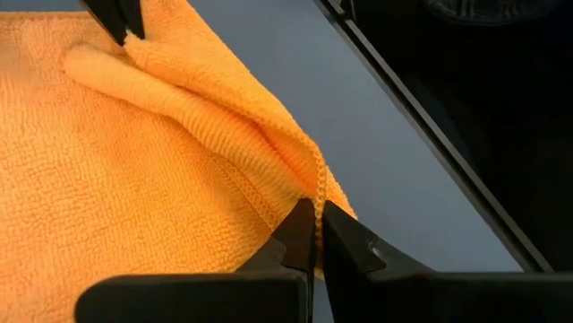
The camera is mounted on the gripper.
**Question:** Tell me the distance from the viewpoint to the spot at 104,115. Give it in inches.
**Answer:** 5.2 inches

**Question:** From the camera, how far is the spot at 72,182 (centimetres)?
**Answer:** 11.6 centimetres

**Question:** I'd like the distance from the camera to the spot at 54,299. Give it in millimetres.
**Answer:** 99 millimetres

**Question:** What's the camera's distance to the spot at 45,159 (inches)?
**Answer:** 4.6 inches

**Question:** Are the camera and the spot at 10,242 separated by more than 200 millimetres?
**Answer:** No

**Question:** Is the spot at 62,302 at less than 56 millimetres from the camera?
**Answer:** No

